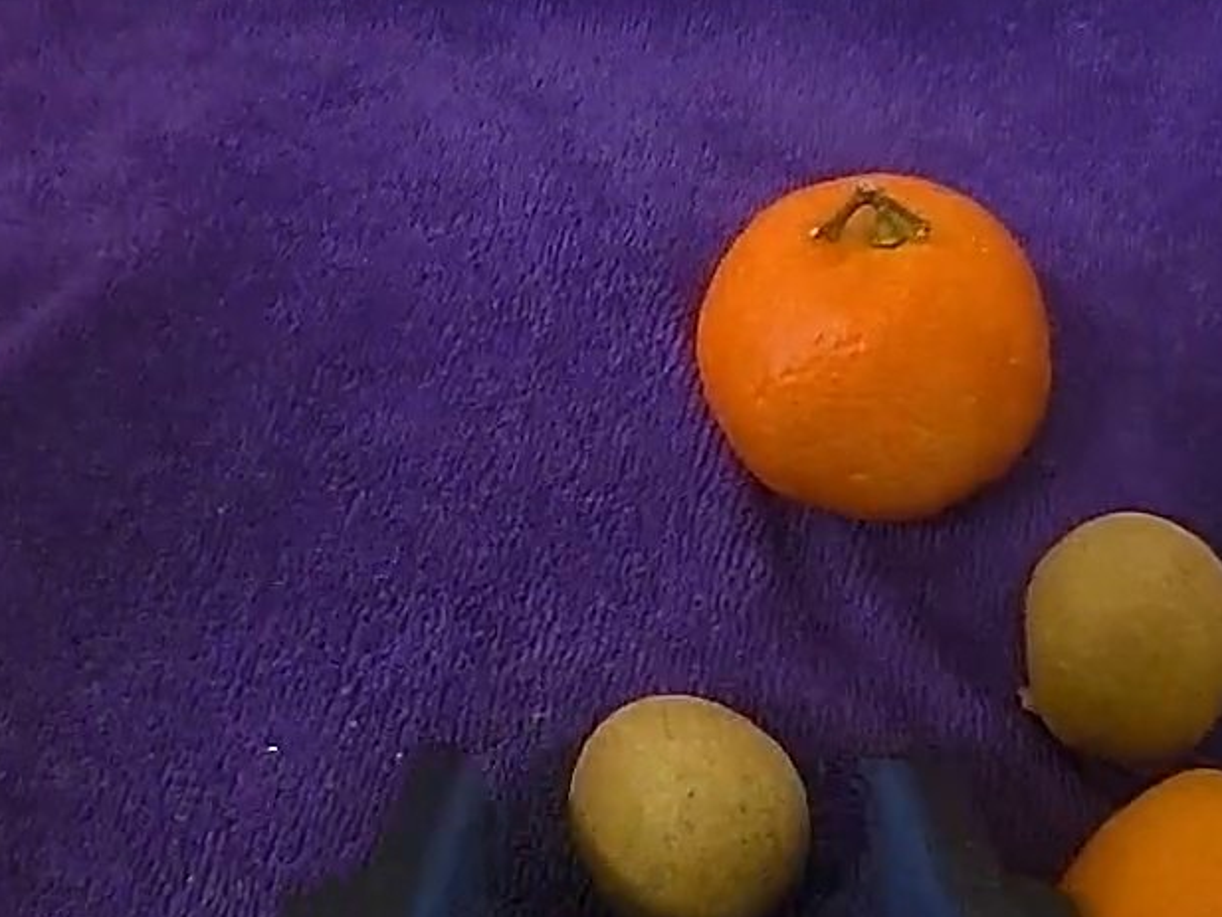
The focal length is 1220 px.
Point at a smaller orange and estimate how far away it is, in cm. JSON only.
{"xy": [1203, 904], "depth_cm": 9.9}
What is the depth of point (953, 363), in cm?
13.1
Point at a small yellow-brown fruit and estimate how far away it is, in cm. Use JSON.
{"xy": [688, 818], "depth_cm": 11.2}
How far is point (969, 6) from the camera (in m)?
0.19
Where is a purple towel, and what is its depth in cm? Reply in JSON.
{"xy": [339, 228], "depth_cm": 17.9}
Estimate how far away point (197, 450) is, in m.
0.15
